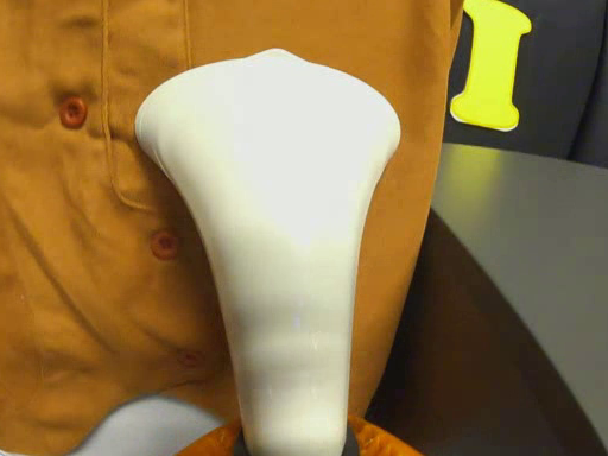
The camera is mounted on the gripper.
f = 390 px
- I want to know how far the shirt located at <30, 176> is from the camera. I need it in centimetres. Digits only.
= 15.3
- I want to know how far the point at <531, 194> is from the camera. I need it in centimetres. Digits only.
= 23.7
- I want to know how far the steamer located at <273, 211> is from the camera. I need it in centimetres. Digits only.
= 11.4
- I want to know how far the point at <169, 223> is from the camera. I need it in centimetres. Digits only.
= 16.8
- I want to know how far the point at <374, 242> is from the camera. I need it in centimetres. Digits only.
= 19.0
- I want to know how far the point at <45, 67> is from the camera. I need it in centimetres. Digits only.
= 13.1
